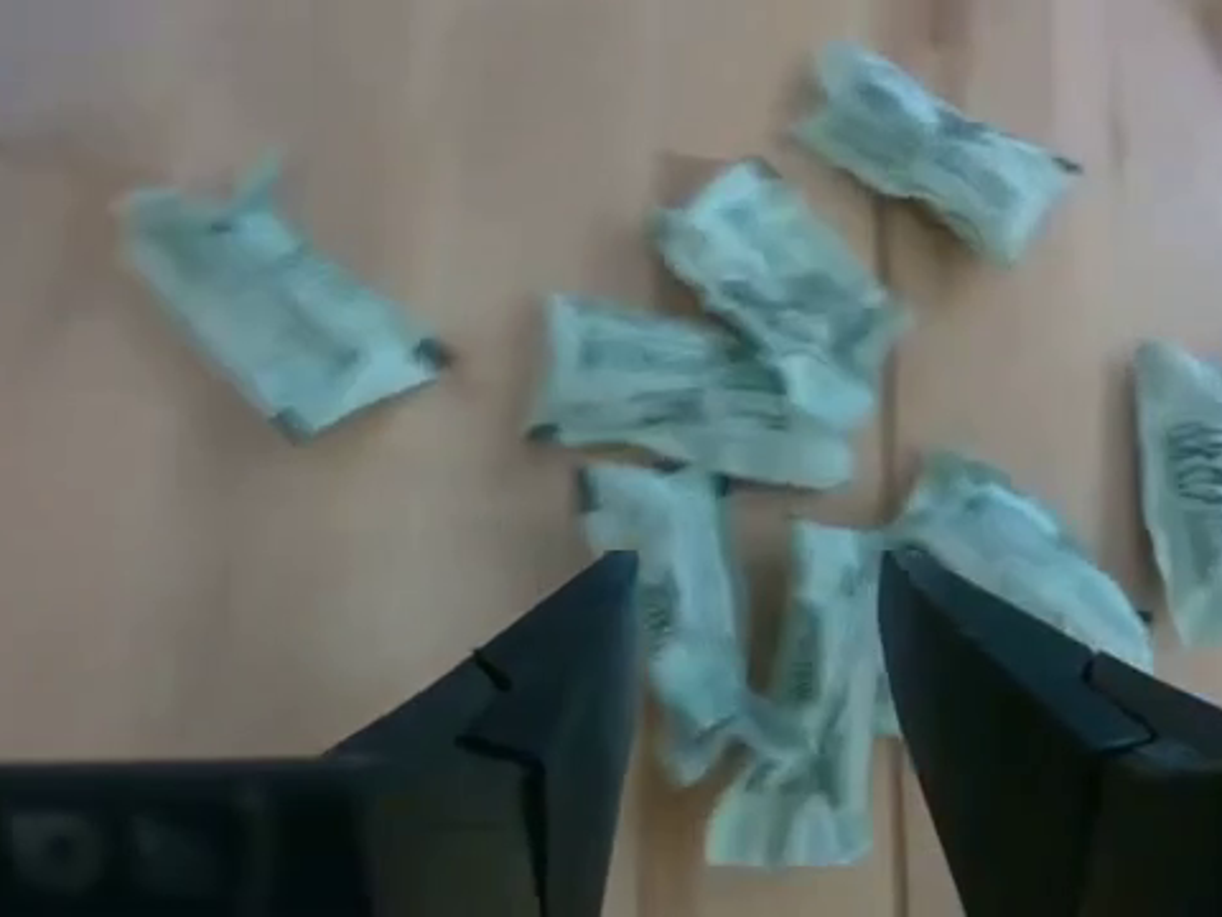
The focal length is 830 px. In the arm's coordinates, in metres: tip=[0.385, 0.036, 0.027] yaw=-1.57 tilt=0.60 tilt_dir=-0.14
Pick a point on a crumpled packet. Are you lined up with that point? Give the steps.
Crumpled packet: at (686, 612)
Going straight down, the gripper lands at: (744, 608)
Error right in the picture ≈ -0.011 m
Error up in the picture ≈ -0.001 m
Picture right, in the arm's axes = (cos(yaw), sin(yaw)) = (cos(-1.57), sin(-1.57)) = (0.001, -1.000)
Picture up, in the arm's axes = (-sin(yaw), cos(yaw)) = (1.000, 0.001)
Move = error right · picture right + error up · picture up = -0.011 · (0.001, -1.000) + (-0.001) · (1.000, 0.001) = (-0.001, 0.011) m
Target = tip + move = (0.385, 0.036) + (-0.001, 0.011) = (0.384, 0.047) m
Distance to move = √((-0.001)² + 0.011²) = 0.011 m
Lined up (within 0.02 m)? 0.011 < 0.02, so yes
